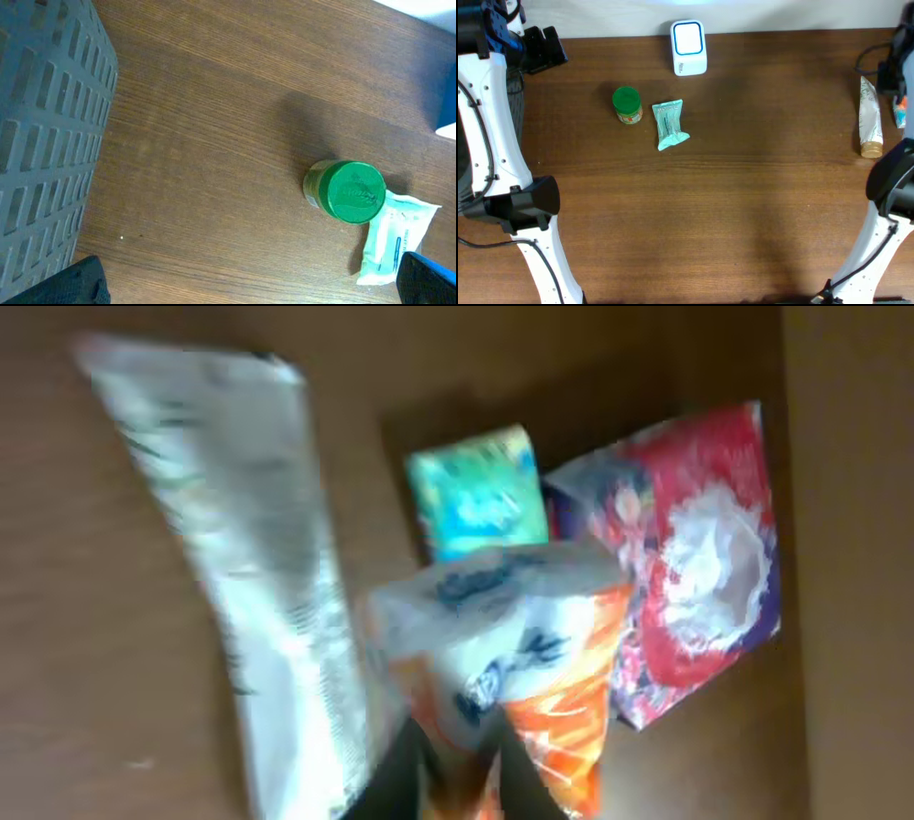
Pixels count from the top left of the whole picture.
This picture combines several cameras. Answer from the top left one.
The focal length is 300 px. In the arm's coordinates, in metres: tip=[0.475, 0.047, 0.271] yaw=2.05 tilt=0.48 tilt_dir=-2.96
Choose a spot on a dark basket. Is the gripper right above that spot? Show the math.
Dark basket: pixel (23, 137)
Going straight down, the gripper lands at: (218, 193)
Error right in the picture ≈ -0.115 m
Error up in the picture ≈ 0.048 m
Picture right, in the arm's axes = (cos(yaw), sin(yaw)) = (cos(2.05), sin(2.05)) = (-0.461, 0.887)
Picture up, in the arm's axes = (-sin(yaw), cos(yaw)) = (-0.887, -0.461)
Move = error right × picture right + error up × picture up = -0.115 × (-0.461, 0.887) + 0.048 × (-0.887, -0.461) = (0.010, -0.124) m
Goal = tip + move = (0.475, 0.047) + (0.010, -0.124) = (0.485, -0.077) m
Length of the move = √(0.010² + (-0.124)²) = 0.124 m
Lined up (within 0.02 m)? 0.124 ≥ 0.02, so no
